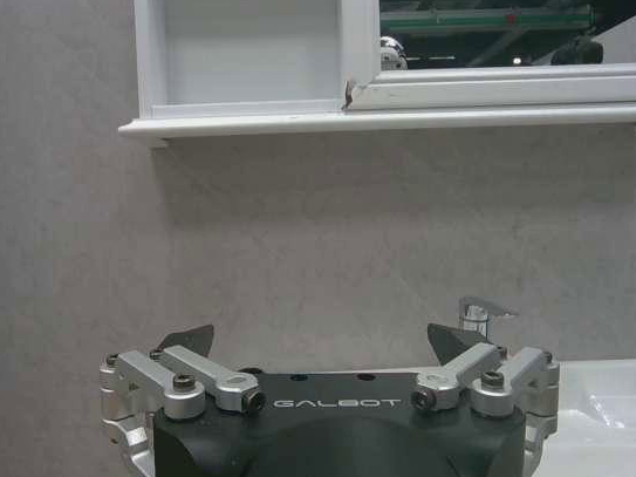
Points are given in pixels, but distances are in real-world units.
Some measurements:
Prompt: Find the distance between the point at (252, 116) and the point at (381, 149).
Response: Somewhere around 8.3 in.

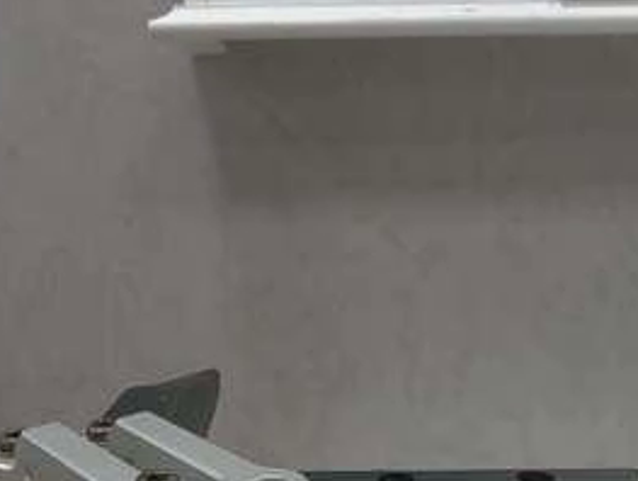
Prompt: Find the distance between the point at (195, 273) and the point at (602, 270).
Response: Somewhere around 12.9 in.

